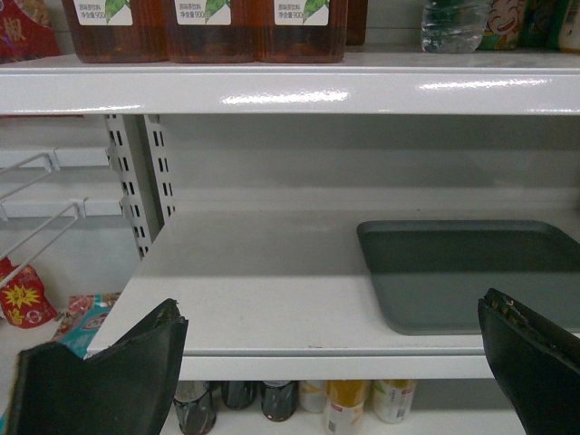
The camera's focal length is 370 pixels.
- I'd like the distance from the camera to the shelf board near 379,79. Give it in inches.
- I'd estimate 9.8in.
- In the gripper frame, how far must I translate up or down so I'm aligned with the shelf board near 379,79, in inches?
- The gripper's vertical error to the shelf board near 379,79, expressed in its own frame, is 1.1in up.
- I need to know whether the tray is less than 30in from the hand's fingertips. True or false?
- true
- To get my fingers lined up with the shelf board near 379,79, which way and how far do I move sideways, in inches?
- 1.8in to the right to line up with the shelf board near 379,79.
